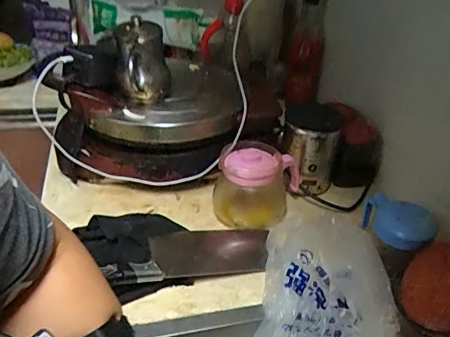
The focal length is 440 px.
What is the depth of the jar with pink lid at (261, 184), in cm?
69.5
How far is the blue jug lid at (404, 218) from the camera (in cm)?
60.8
